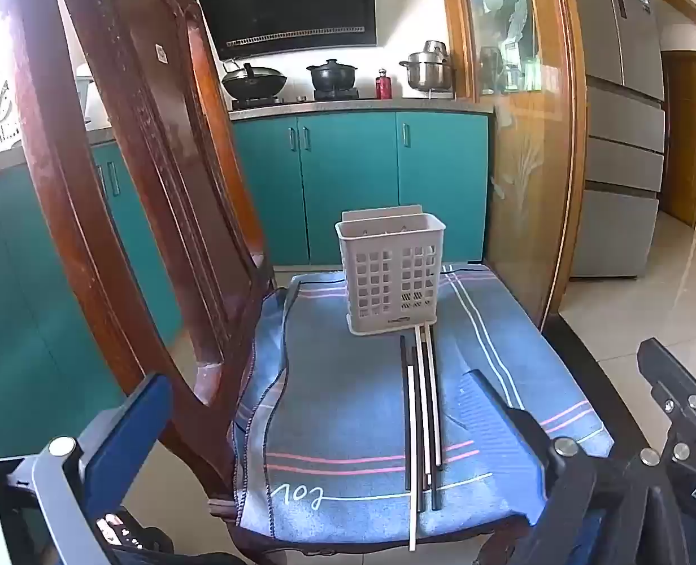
Distance from camera to the pale grey plastic utensil basket seen at 390,275 minus distance to the dark carved wooden chair seen at 143,150: what is it? (Unit: centimetres)
23.8
What depth does the camera see the soft blue woven cloth seen at 340,421 at? (Unit: centimetres)
35.9
Tell me how far it is between the pale grey plastic utensil basket seen at 390,275 and the dark carved wooden chair seen at 143,150. (Unit: centimetres)
34.3
Quick one: depth of the surface at 548,271? (Unit: centimetres)
100.2
How far is the surface at 161,62 from where the picture was taken? (Unit: centimetres)
27.0
